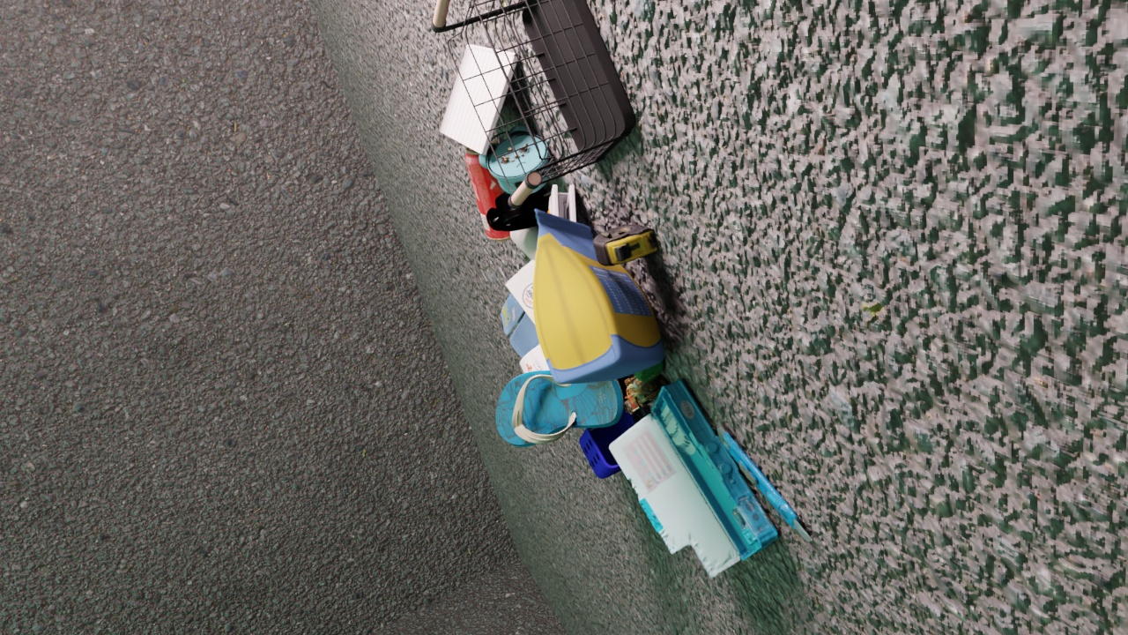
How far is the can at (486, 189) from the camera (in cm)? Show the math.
Edges: (472, 150), (498, 240)
True span ~ 15.8 cm
Span in pixels = sqrt((498 - 472)**2 + (240 - 150)**2) = 94 px
Focal length ~ 810 px
Distance from the camera = focal length * true span / span in pixels = 810 * 15.8 / 94 = 136.1 cm
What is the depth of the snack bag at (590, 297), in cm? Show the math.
Edges: (580, 223), (580, 383)
True span ~ 19.6 cm
Span in pixels = 383 - 223 = 160 px
Distance from the camera = focal length * true span / span in pixels = 810 * 19.6 / 160 = 99.2 cm
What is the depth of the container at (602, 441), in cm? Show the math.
Edges: (580, 448), (634, 422)
True span ~ 9.6 cm
Span in pixels = sqrt((634 - 580)**2 + (448 - 422)**2) = 60 px
Distance from the camera = focal length * true span / span in pixels = 810 * 9.6 / 60 = 129.6 cm
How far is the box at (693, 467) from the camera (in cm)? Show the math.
Edges: (661, 389), (759, 551)
True span ~ 24.5 cm
Span in pixels = sqrt((759 - 661)**2 + (551 - 389)**2) = 189 px
Distance from the camera = focal length * true span / span in pixels = 810 * 24.5 / 189 = 105.0 cm
